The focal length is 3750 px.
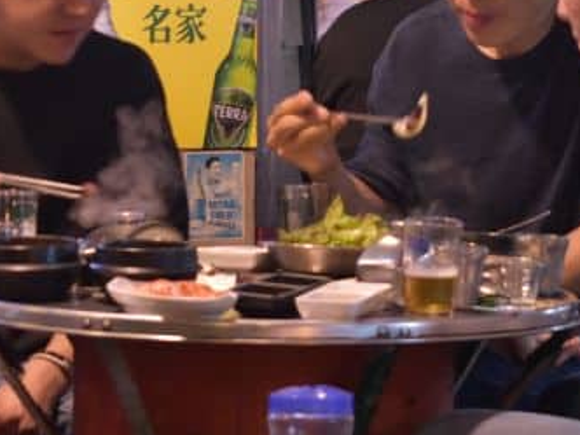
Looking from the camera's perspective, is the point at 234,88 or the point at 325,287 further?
the point at 234,88

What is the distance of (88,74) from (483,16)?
0.82 m

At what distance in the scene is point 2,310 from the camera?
5.98 metres

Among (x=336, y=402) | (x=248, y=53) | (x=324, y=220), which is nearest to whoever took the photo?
(x=336, y=402)

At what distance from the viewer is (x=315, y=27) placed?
10280 mm

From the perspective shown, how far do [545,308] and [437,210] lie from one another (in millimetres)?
1525

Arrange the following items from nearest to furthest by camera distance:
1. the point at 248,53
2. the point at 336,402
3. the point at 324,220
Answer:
1. the point at 336,402
2. the point at 324,220
3. the point at 248,53

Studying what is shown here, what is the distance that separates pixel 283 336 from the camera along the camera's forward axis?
561cm

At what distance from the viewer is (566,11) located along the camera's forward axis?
5739 mm

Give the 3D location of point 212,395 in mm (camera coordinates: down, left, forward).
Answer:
(288, 126, 6077)

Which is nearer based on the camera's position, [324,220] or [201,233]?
[324,220]

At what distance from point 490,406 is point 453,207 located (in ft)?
1.65

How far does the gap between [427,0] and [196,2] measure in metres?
1.23

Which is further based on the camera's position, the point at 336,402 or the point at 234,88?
the point at 234,88

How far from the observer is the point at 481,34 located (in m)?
7.56

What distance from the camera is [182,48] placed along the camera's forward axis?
952 cm

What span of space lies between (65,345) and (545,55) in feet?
3.93

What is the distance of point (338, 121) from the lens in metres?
7.10

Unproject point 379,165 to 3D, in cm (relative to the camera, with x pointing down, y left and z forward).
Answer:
(-11, -19, 781)

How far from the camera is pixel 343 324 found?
5.63 meters

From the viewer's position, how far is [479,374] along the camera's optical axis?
7.42 m

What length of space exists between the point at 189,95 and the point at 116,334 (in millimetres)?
3840

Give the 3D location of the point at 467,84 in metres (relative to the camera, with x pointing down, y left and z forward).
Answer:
(-0.27, -0.36, 7.70)
